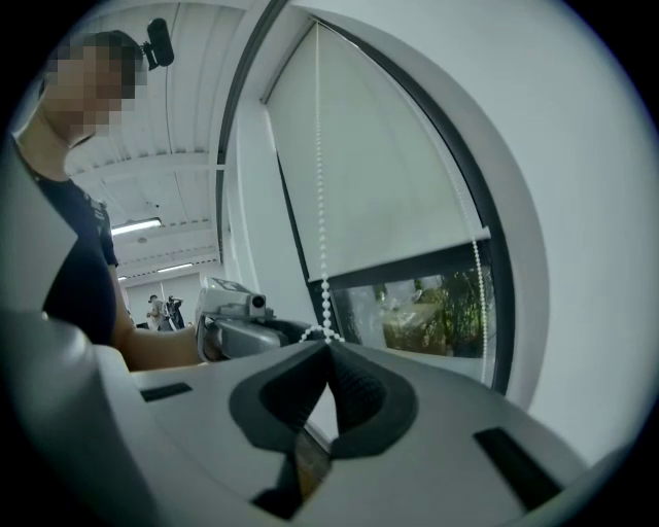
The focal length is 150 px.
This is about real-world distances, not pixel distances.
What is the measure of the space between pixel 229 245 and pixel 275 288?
307.8 cm

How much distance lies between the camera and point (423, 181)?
1.046 ft

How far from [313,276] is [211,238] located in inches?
165.63

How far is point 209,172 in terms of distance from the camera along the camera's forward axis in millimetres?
1485

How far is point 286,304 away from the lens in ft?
2.354

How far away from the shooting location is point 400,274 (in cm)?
44.4

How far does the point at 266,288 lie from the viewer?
2.210 feet

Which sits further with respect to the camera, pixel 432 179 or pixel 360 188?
pixel 360 188

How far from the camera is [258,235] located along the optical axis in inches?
27.42

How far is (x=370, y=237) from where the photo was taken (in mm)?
483

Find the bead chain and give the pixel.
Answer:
(321, 206)

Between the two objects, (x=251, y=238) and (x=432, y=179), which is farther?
(x=251, y=238)

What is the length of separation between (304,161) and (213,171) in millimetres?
1742

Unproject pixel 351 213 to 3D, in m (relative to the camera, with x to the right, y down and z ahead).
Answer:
(0.070, -0.179, 0.514)

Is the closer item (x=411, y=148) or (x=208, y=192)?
(x=411, y=148)

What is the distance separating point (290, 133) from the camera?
67.7cm

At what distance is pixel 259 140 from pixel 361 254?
0.975 metres

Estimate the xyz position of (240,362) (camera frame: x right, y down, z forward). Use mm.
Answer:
(-47, 50, 65)
